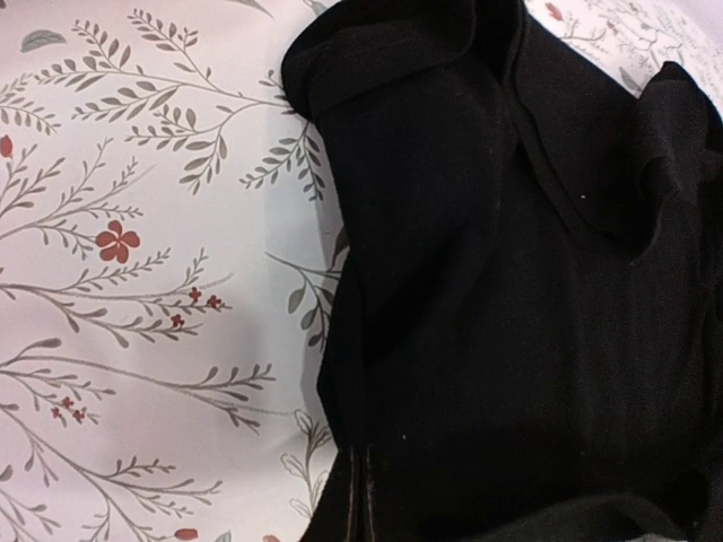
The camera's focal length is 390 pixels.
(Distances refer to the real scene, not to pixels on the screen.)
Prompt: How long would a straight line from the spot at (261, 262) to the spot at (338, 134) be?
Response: 5 cm.

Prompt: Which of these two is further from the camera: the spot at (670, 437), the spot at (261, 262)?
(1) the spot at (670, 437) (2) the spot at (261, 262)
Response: 1

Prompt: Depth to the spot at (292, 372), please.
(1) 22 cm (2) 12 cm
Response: 2

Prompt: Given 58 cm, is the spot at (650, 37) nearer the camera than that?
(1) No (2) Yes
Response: 2

